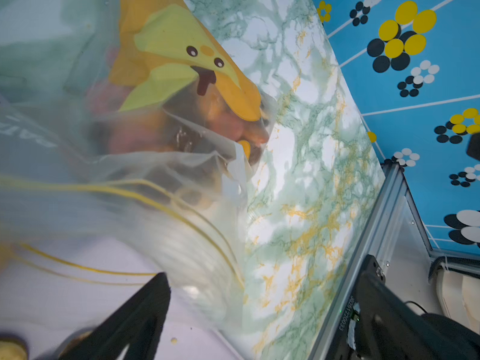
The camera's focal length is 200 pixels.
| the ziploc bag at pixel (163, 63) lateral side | Left. |
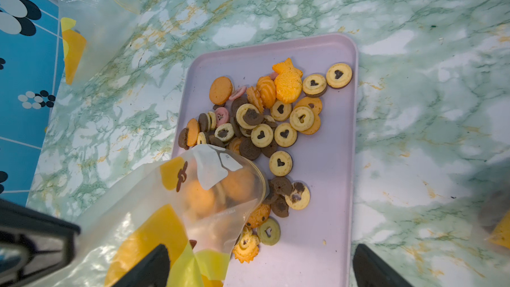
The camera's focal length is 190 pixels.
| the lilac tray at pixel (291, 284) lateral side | Right. |
